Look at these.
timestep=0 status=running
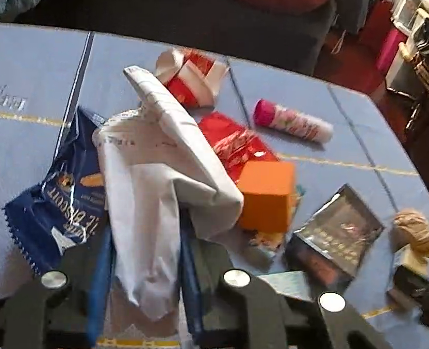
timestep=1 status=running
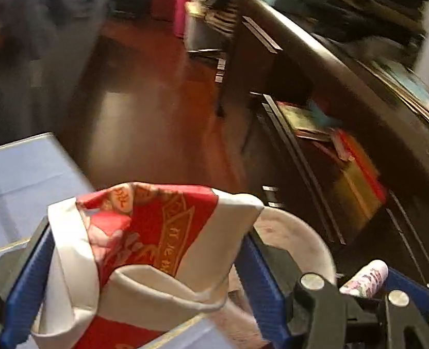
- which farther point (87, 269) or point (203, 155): Point (203, 155)
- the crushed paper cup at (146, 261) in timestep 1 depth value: 9.0 centimetres
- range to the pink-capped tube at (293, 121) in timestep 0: 30.9 centimetres
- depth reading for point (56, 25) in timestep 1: 69.6 centimetres
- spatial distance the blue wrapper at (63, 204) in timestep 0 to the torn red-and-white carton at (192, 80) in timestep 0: 15.9 centimetres
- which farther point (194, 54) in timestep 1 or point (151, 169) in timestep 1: Point (194, 54) in timestep 1
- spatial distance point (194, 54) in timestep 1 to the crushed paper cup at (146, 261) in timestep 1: 214.5 centimetres
